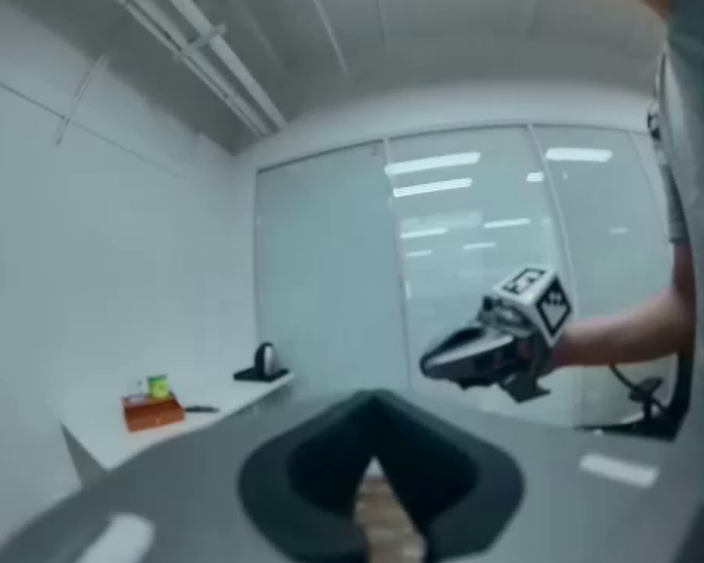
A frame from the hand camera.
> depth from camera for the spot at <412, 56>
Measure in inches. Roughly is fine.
I'd estimate 64 in.
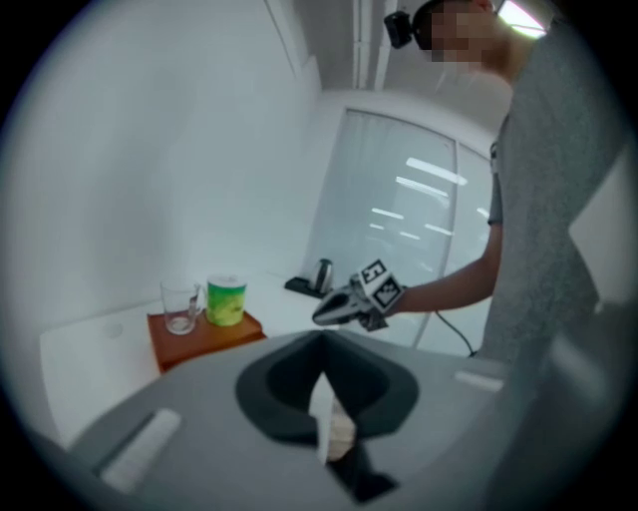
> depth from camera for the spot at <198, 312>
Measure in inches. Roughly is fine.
I'd estimate 12 in.
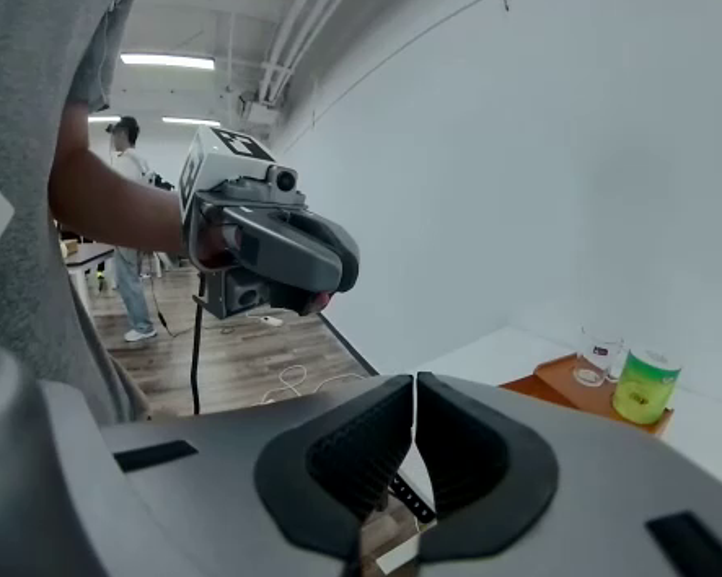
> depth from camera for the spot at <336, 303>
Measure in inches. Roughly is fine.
I'd estimate 87 in.
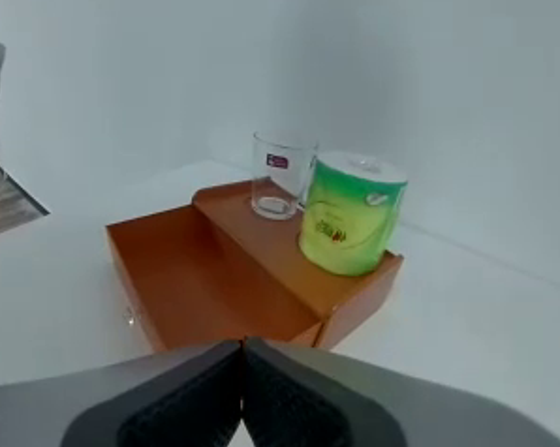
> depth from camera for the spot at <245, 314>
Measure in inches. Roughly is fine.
I'd estimate 12 in.
